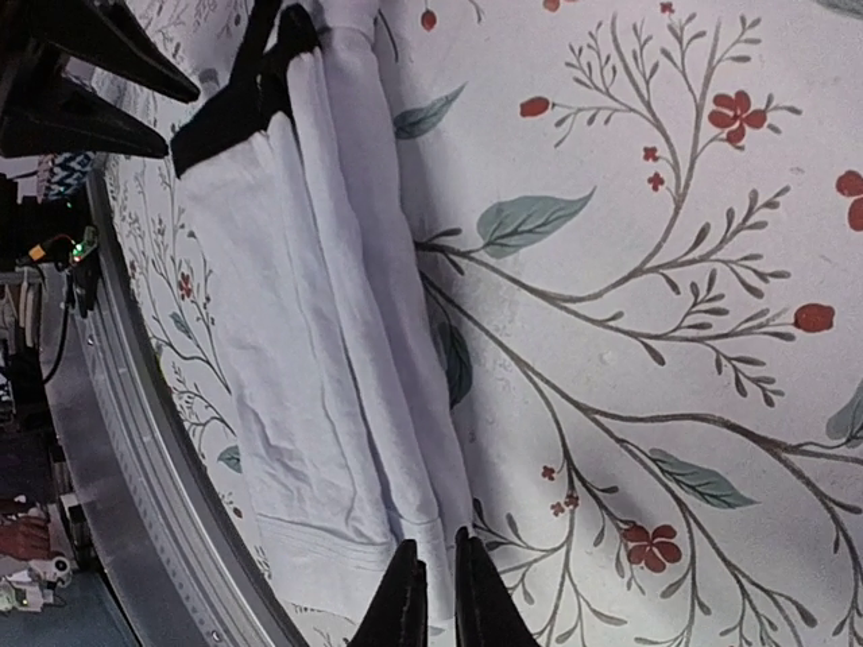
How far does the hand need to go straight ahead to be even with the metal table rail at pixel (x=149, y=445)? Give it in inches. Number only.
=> 6.1
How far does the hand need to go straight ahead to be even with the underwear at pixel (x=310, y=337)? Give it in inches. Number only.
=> 1.9
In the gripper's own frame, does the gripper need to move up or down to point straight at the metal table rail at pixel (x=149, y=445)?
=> down
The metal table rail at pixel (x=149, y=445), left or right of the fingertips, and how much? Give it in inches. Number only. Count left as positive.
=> 8.1
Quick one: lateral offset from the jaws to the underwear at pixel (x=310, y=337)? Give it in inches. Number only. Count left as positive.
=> 1.4
